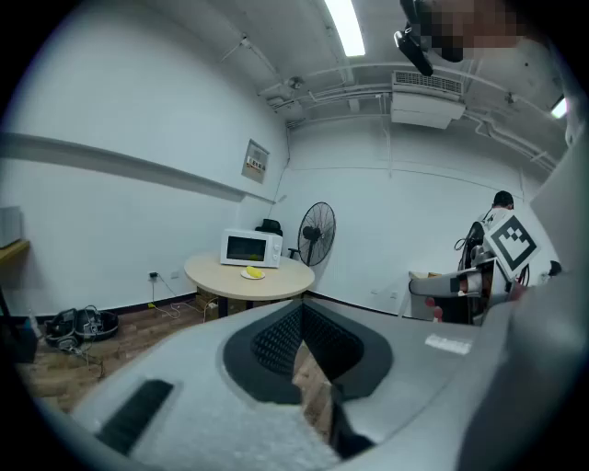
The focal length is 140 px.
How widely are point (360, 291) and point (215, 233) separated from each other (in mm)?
2166

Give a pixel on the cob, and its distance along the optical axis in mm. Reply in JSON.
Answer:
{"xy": [254, 271], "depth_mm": 845}

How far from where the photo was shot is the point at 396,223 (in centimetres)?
165.7

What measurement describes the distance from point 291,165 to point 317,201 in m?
0.889

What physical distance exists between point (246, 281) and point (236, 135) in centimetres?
176.8

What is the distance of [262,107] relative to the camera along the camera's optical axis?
1.684 meters

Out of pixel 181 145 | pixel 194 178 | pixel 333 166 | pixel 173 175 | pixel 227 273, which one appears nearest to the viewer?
pixel 227 273

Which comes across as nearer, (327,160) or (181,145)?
(181,145)

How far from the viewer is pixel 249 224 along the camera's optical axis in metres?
2.077

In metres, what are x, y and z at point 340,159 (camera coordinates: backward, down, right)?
(-2.008, -1.179, 0.705)

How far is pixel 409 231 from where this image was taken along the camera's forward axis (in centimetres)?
157.7

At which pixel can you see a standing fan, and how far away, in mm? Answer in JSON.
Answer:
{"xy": [317, 232], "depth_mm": 1666}

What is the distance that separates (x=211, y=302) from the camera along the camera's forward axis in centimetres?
130.2

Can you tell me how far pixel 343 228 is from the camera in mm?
1975

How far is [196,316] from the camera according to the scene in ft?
3.821

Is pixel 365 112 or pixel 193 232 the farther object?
pixel 365 112

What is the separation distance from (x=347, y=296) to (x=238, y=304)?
152.8 centimetres

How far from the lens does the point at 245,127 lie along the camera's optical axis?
5.094 ft

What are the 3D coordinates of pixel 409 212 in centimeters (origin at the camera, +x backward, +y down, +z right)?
(-157.3, -29.1, 153.8)
